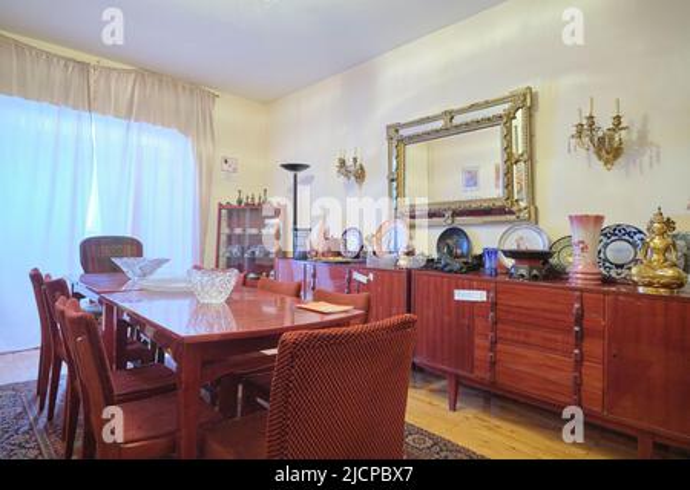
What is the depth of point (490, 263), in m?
2.414
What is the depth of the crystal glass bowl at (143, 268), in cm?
226.6
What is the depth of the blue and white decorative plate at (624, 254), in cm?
214.1
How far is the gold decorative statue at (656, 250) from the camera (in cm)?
180.4
